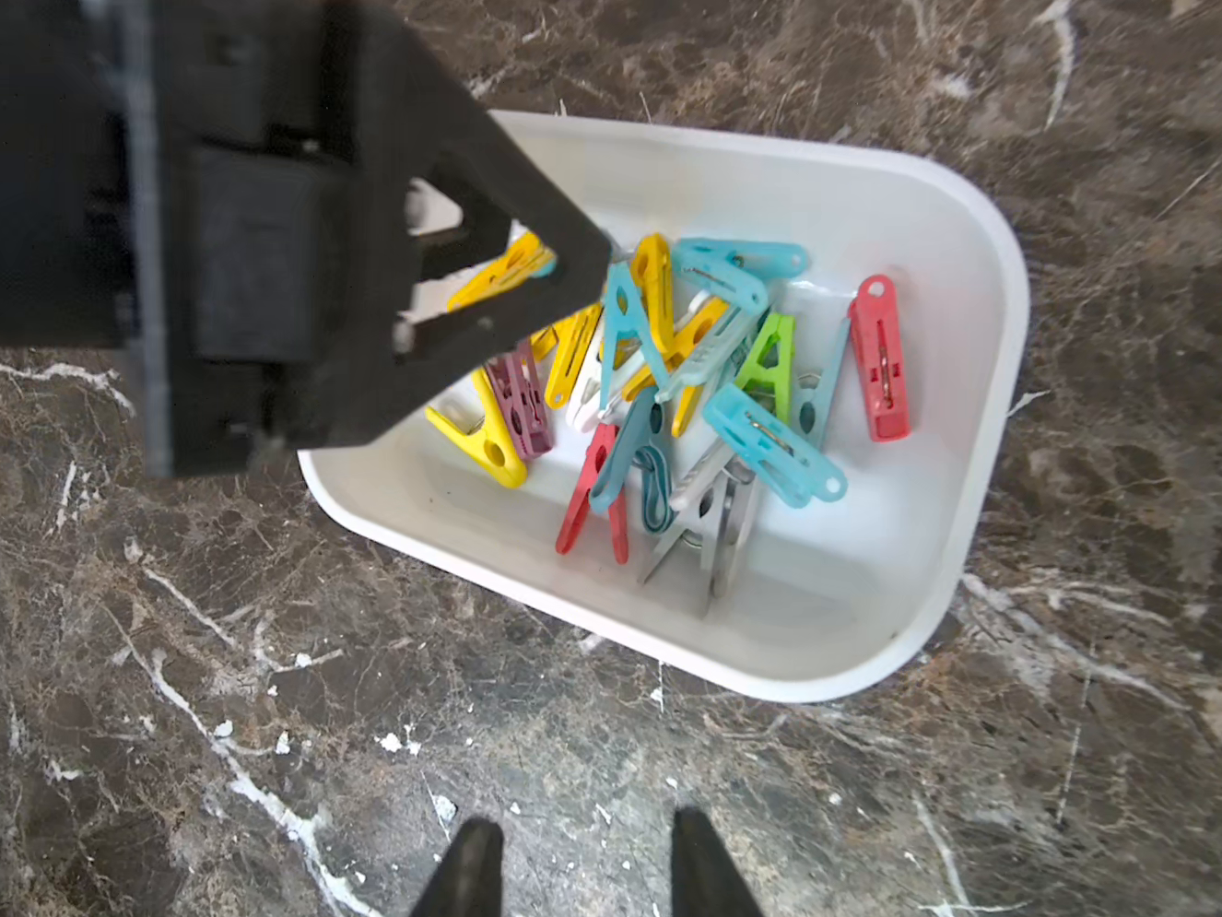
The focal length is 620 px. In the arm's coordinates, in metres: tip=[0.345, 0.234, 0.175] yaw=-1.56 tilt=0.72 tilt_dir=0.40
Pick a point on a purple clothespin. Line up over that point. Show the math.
Purple clothespin: at (514, 382)
Where the gripper would land: (714, 713)
Error right in the image ≈ -0.079 m
Error up in the image ≈ 0.130 m
Image right, in the arm's axes = (cos(yaw), sin(yaw)) = (cos(-1.56), sin(-1.56)) = (0.011, -1.000)
Image up, in the arm's axes = (-sin(yaw), cos(yaw)) = (1.000, 0.011)
Move = error right × image right + error up × image up = -0.079 × (0.011, -1.000) + 0.130 × (1.000, 0.011) = (0.129, 0.080) m
Target = tip + move = (0.345, 0.234) + (0.129, 0.080) = (0.474, 0.314) m
Length of the move = √(0.129² + 0.080²) = 0.152 m
Already lined up (within 0.02 m)? 0.152 ≥ 0.02, so no
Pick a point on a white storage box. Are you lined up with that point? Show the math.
White storage box: at (840, 597)
Where the gripper would land: (714, 713)
Error right in the image ≈ 0.048 m
Error up in the image ≈ 0.042 m
Image right, in the arm's axes = (cos(yaw), sin(yaw)) = (cos(-1.56), sin(-1.56)) = (0.011, -1.000)
Image up, in the arm's axes = (-sin(yaw), cos(yaw)) = (1.000, 0.011)
Move = error right × image right + error up × image up = 0.048 × (0.011, -1.000) + 0.042 × (1.000, 0.011) = (0.043, -0.048) m
Target = tip + move = (0.345, 0.234) + (0.043, -0.048) = (0.388, 0.186) m
Length of the move = √(0.043² + (-0.048)²) = 0.064 m
Lined up (within 0.02 m)? 0.064 ≥ 0.02, so no
